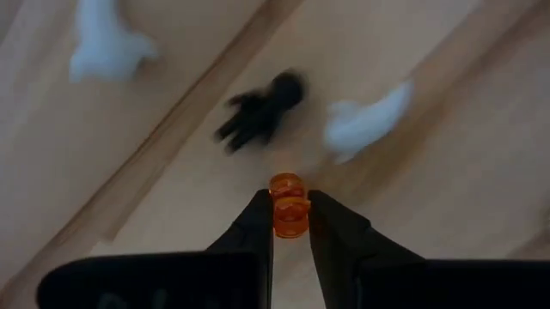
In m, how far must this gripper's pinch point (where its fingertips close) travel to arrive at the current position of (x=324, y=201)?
0.02

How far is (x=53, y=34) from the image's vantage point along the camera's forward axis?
9.4 centimetres

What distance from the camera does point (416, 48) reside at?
94mm

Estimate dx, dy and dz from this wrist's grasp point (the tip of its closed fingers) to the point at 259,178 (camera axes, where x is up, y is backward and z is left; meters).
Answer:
(0.011, -0.002, 0.017)

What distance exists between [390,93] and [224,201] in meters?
0.08

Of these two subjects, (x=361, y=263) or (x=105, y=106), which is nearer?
(x=361, y=263)

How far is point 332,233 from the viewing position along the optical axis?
0.08 meters

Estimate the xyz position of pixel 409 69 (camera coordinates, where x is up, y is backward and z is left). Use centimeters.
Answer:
(3.1, -9.6, -4.6)

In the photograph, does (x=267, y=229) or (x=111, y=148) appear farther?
(x=111, y=148)

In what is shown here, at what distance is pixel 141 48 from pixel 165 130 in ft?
0.10

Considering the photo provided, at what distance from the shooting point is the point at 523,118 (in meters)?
0.10

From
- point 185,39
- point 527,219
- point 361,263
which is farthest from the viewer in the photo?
point 527,219

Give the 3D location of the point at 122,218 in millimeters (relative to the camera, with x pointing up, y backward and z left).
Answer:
(-27, -119, 67)

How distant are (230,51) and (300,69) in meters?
0.03

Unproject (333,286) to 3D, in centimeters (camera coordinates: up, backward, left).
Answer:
(-3.6, -7.8, -1.6)

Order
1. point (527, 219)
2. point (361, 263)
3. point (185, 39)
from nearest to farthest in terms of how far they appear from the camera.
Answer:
1. point (361, 263)
2. point (185, 39)
3. point (527, 219)

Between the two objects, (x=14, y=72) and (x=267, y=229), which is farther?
(x=14, y=72)

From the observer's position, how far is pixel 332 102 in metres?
0.10

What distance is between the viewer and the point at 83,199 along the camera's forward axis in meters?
0.12

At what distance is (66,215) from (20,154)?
0.099 feet

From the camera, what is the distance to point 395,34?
93 millimetres

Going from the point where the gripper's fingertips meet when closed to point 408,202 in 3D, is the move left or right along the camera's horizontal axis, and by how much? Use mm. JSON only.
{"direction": "right", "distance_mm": 44}

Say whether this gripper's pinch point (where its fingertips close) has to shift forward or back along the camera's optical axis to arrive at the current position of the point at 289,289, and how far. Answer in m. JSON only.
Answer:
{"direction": "forward", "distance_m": 0.022}

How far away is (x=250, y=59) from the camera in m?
0.10

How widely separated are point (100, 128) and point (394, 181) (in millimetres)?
116

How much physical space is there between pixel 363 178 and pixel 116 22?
105 millimetres

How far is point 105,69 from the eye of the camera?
0.10m
